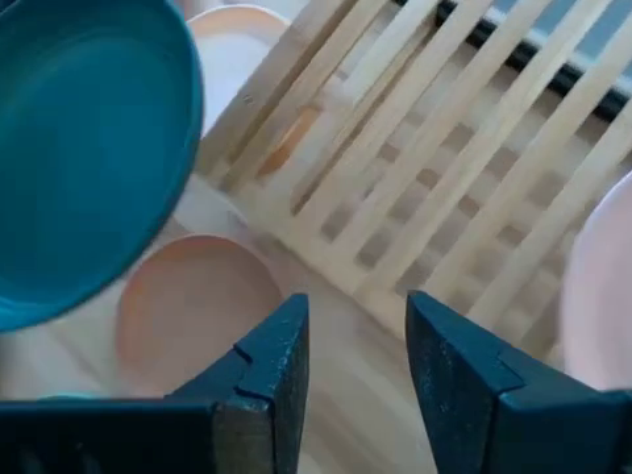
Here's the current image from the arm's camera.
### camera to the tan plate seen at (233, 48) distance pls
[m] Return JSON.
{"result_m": 0.475}

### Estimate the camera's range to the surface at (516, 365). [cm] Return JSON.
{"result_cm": 6.7}

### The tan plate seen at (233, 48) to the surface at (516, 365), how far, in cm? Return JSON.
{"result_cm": 48.4}

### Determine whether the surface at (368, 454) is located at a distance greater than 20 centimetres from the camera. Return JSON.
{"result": true}

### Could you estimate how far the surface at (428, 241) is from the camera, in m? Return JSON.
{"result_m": 0.234}

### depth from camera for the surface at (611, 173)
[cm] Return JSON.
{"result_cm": 22.0}

